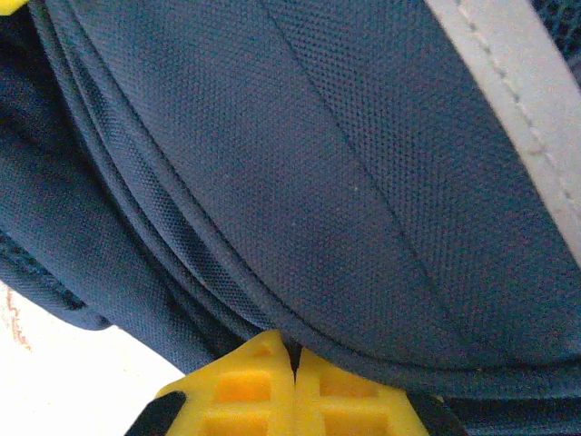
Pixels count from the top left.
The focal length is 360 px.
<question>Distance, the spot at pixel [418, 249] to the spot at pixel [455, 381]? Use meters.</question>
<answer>About 0.026 m apart.</answer>
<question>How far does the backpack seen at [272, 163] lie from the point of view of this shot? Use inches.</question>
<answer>Close to 2.7 in.</answer>
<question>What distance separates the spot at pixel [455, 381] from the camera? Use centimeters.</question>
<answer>Somewhere near 6.5 cm.</answer>
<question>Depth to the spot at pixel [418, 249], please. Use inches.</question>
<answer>Approximately 2.6 in.</answer>
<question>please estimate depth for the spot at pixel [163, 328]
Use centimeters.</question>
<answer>That's 10.6 cm.</answer>
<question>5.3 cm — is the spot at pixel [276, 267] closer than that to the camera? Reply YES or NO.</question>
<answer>NO.</answer>
